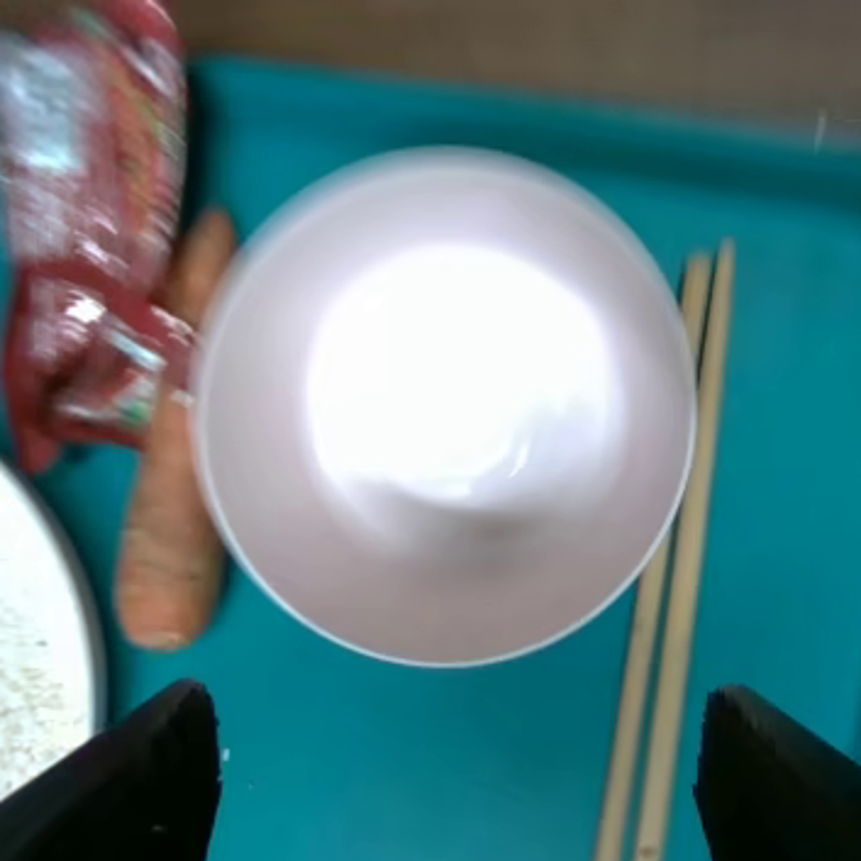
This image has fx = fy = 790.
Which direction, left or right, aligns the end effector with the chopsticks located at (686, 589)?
right
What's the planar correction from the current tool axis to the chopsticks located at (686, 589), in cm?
6.5 to the right / 6.1 down
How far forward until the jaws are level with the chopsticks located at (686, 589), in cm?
11.5
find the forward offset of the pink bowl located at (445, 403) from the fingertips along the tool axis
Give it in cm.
12.5
